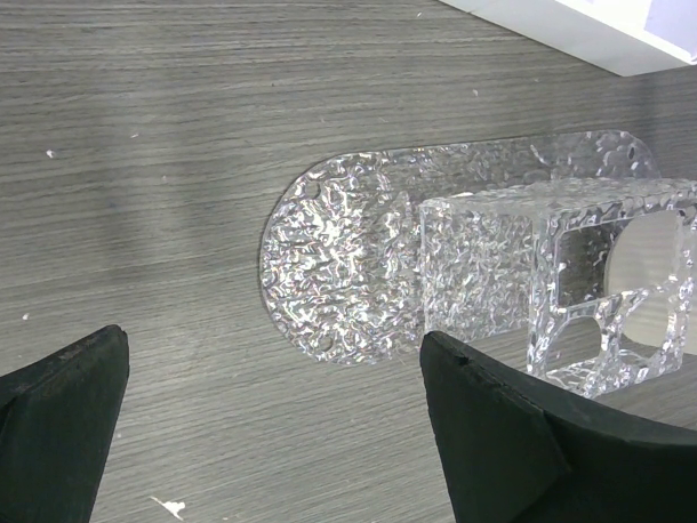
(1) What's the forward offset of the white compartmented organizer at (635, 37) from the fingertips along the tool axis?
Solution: around 17.9 centimetres
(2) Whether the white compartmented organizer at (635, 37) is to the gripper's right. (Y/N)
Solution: Y
